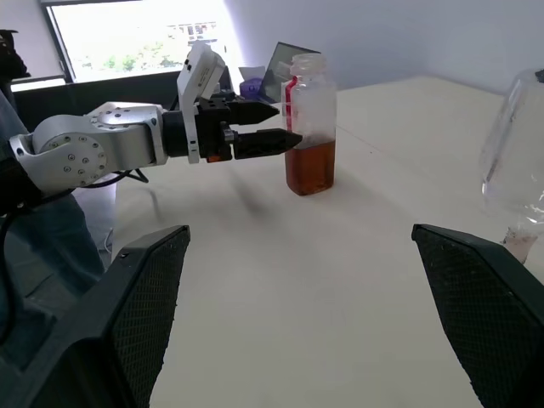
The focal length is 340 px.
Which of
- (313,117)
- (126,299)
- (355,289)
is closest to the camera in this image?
(126,299)

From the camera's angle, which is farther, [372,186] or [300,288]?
[372,186]

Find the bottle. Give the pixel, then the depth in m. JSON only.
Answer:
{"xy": [310, 127], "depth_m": 0.371}

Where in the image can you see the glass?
[518, 161]

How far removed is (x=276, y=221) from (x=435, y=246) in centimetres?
28.1

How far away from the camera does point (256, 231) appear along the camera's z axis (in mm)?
356

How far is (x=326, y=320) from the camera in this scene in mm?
255

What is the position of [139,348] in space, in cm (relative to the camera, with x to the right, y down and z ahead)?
(-2.6, 2.8, 6.5)

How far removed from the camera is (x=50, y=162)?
300 mm

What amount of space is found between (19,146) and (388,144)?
467mm

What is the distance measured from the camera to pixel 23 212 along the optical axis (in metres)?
0.317

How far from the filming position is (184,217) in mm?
393

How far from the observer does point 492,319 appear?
6.7 cm

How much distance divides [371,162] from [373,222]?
142 mm

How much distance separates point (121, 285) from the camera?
0.064 m

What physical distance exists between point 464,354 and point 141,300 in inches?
2.91

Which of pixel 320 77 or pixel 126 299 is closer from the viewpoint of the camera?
pixel 126 299

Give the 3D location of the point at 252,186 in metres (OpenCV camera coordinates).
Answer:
(-0.022, -0.023, 0.437)

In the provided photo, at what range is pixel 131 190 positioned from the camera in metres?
0.461
